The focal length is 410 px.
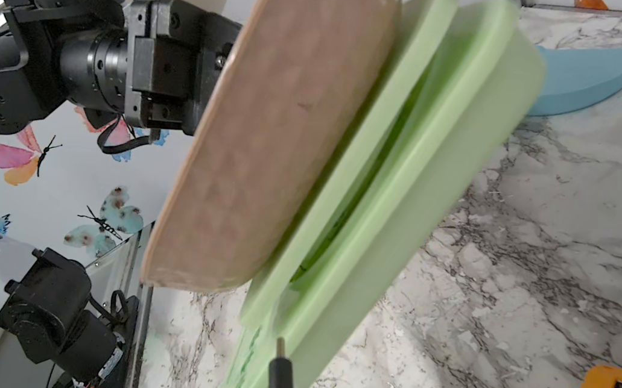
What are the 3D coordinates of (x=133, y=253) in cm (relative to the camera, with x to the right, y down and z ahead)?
(-31.5, 9.8, 68.4)

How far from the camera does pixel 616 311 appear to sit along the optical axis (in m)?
0.284

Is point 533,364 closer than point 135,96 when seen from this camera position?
No

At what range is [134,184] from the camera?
2.328ft

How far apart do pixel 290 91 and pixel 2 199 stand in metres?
0.774

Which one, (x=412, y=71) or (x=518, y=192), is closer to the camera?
(x=412, y=71)

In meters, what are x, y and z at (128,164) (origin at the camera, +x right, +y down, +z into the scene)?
(-0.327, -0.048, 0.694)

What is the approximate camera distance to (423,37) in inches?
3.81

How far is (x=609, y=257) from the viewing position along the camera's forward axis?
313 millimetres

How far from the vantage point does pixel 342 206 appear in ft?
0.381

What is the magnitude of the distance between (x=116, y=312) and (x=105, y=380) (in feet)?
0.350

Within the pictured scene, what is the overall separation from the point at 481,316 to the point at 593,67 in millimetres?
317

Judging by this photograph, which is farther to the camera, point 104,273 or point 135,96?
point 104,273

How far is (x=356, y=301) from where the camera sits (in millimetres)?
120

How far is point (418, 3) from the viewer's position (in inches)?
4.15

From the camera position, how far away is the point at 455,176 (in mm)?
105

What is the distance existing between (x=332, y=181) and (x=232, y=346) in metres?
0.349
